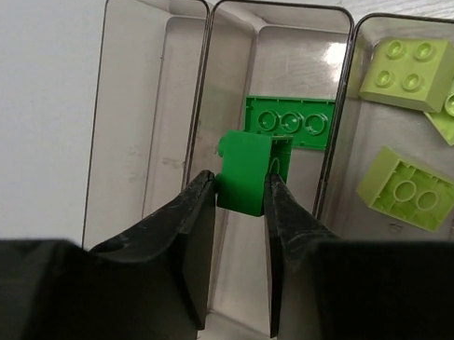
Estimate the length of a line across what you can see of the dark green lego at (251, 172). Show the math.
Actual size ≈ 3.1 cm
Endpoints: (247, 214), (256, 134)
Apparent size = √((256 − 247)² + (214 − 134)²) = 81 px
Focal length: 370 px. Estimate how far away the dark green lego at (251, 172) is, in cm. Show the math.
Distance = focal length × actual size ÷ apparent size = 370 × 3.1 ÷ 81 = 14.2 cm
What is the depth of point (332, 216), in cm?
24.1
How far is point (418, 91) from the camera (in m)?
0.18
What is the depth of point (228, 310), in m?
0.28
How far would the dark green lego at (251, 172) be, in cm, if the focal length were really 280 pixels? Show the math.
Distance = focal length × actual size ÷ apparent size = 280 × 3.1 ÷ 81 = 10.7 cm
